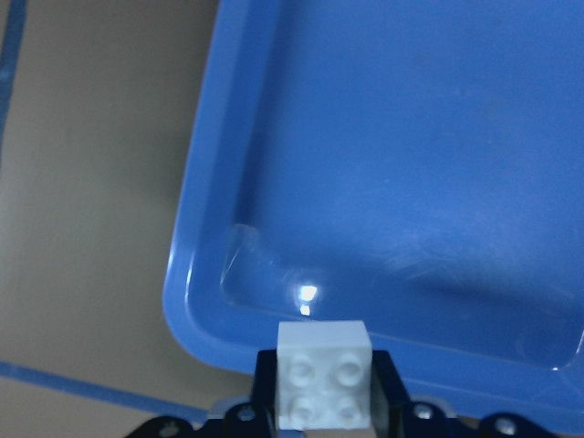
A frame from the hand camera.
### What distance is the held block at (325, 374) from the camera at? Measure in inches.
Approximately 5.4 inches

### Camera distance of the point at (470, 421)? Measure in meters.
Approximately 0.230 meters

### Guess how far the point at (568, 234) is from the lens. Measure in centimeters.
Approximately 23.7 centimeters

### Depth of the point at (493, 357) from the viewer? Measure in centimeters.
Approximately 24.2 centimeters

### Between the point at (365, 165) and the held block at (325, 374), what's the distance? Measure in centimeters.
Approximately 12.2 centimeters

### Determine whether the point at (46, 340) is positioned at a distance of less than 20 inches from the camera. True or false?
True

